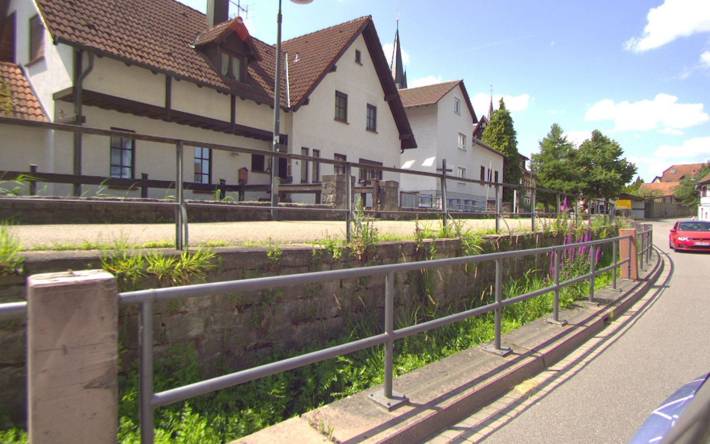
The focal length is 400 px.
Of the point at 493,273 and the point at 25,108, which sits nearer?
the point at 493,273

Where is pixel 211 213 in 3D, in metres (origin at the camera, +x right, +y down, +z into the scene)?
(-2.56, -0.15, 7.10)

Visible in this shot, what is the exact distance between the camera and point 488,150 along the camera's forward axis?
1616 inches

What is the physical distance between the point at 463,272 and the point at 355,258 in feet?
7.61

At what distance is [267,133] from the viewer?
14.8 meters

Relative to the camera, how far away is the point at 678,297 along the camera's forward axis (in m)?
7.66

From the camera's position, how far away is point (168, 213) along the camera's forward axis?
647 cm

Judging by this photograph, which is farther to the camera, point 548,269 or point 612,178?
point 612,178

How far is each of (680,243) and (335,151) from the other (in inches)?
623

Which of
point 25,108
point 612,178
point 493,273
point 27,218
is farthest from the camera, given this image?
point 612,178

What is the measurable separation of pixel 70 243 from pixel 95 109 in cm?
975

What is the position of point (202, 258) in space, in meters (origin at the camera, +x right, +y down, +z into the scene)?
(-1.29, 0.30, 3.39)

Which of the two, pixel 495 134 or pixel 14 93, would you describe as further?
pixel 495 134

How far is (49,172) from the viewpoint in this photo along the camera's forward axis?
10383 millimetres

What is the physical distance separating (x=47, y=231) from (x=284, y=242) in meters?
2.46

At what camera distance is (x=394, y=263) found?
503 cm

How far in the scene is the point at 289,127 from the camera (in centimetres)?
1560

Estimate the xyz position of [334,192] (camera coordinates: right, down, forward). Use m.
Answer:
(-0.50, -0.70, 9.78)

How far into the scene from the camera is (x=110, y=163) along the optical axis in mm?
11735

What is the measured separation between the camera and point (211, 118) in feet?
42.2

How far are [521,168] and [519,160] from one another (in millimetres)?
1270

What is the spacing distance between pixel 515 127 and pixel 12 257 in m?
51.6

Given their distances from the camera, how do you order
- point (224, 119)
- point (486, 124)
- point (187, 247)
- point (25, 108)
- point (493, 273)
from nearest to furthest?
point (187, 247) < point (493, 273) < point (25, 108) < point (224, 119) < point (486, 124)
